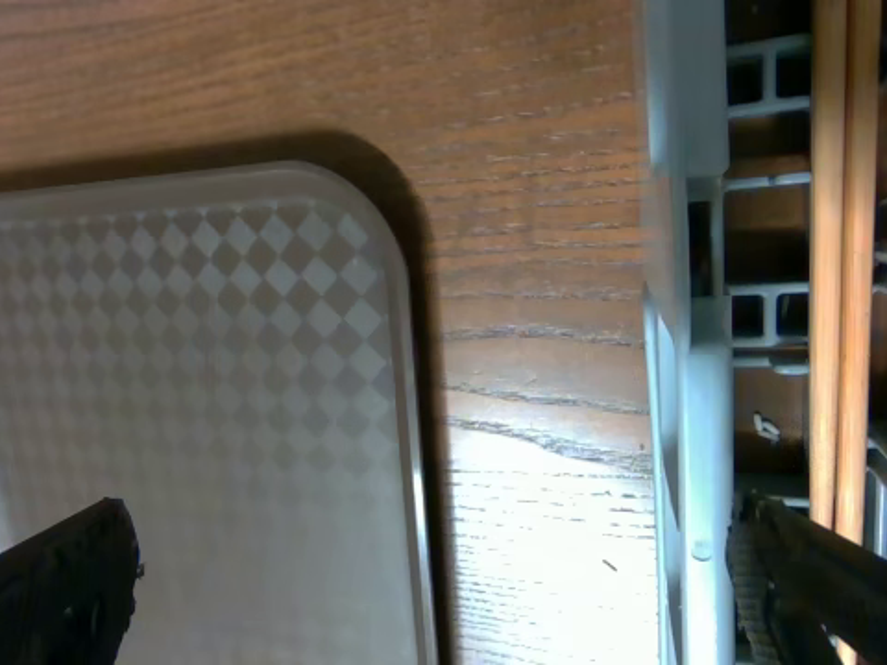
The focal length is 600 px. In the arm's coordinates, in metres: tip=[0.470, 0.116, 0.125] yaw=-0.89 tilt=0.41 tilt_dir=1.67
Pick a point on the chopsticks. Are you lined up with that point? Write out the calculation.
Chopsticks: pixel (850, 257)
Going straight down, the gripper lands at: (548, 356)
Gap right in the picture: about 0.080 m
Gap up in the picture: about 0.042 m
Picture right, in the arm's axes = (cos(yaw), sin(yaw)) = (cos(-0.89), sin(-0.89)) = (0.629, -0.777)
Picture up, in the arm's axes = (-sin(yaw), cos(yaw)) = (0.777, 0.629)
Move = gap right * picture right + gap up * picture up = 0.080 * (0.629, -0.777) + 0.042 * (0.777, 0.629) = (0.083, -0.036) m
New position = tip + move = (0.470, 0.116) + (0.083, -0.036) = (0.553, 0.080) m
Length of the move = sqrt(0.083^2 + (-0.036)^2) = 0.090 m
Lined up (within 0.02 m)? 0.090 >= 0.02, so no
